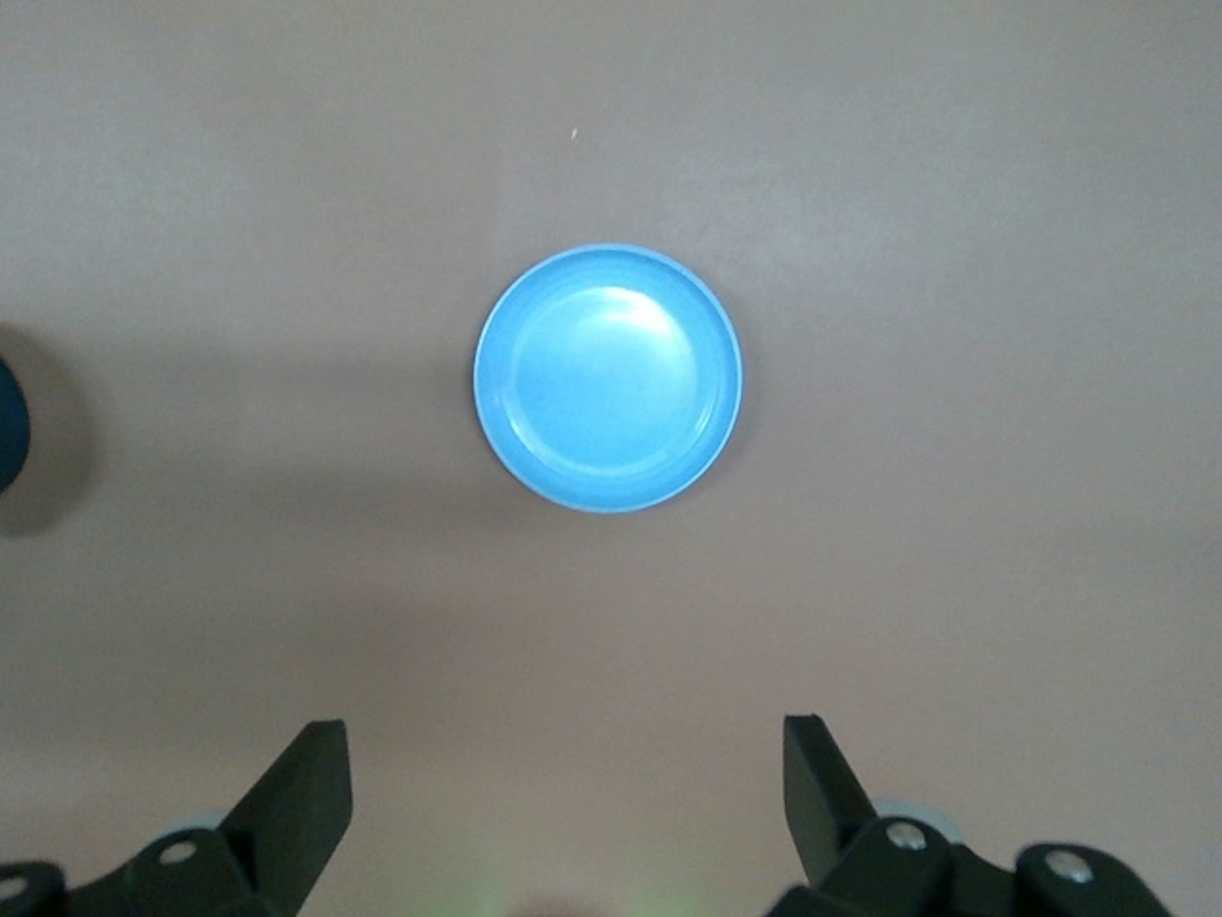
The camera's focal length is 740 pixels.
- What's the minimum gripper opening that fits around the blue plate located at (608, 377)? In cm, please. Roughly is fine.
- I'd put it at 20 cm.
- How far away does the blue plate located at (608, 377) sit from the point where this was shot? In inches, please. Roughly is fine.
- Its depth is about 22 in.
